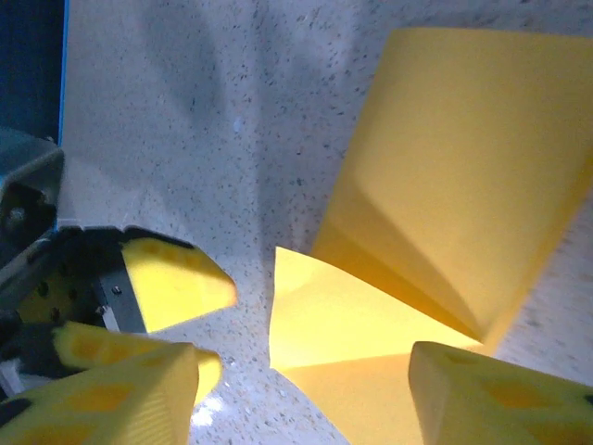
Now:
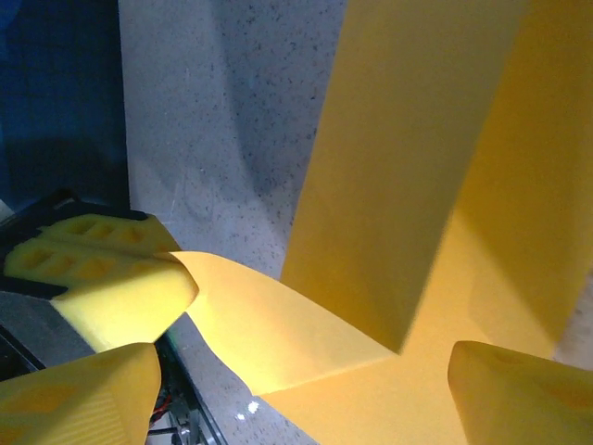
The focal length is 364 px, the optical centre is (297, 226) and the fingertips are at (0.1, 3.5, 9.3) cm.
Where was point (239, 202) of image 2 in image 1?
[212, 225]
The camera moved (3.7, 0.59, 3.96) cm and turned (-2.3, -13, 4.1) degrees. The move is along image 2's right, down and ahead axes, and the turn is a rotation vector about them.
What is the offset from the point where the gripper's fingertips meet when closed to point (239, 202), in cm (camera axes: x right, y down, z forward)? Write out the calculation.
Match in image 1: (212, 225)
Lens distortion: small
Without the rotation = (212, 225) rotated by (2.3, 13, -4.1) degrees = (296, 214)
Parallax in x = 296 - 239 = 57 px
Pixels from centre = 296 - 297 = -1 px
Depth = (focal length × move right - pixels from centre × move ahead) / parallax = (364 × 3.7 - (-1) × 3.96) / 57 = (1346.8 - (-3.96)) / 57 = 1350.76 / 57 = 23.7 cm
Right of the camera = (x - centre x) × depth / focal length = (239 - 297) × 23.7 / 364 = -3.8 cm
Down from the camera = (y - centre y) × depth / focal length = (202 - 226) × 23.7 / 364 = -1.6 cm
Offset = (right, down, depth) - fingertips = (-3.8, -1.6, 23.7) - (0.1, 3.5, 9.3) = (-3.9, -5.1, 14.4) cm
Between the fingers? no
